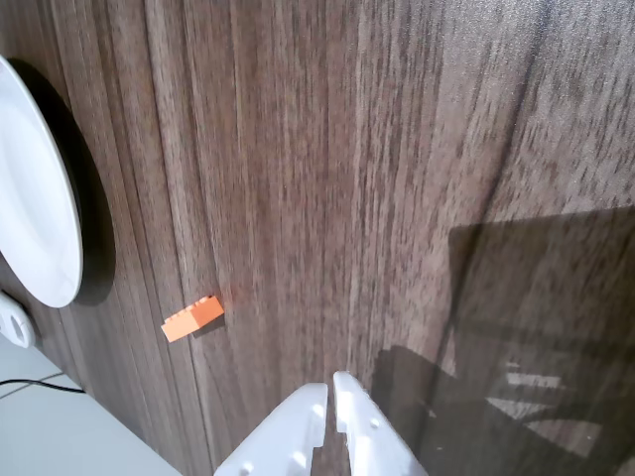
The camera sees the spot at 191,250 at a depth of 18.0 cm.
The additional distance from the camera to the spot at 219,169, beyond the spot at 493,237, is 5.2 cm.
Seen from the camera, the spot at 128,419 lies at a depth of 32.7 cm.
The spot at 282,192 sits 13.4 cm from the camera.
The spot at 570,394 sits 9.7 cm from the camera.
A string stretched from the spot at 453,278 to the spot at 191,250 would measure 12.6 cm.
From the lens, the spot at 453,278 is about 10.6 cm away.
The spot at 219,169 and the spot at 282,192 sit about 3.4 cm from each other.
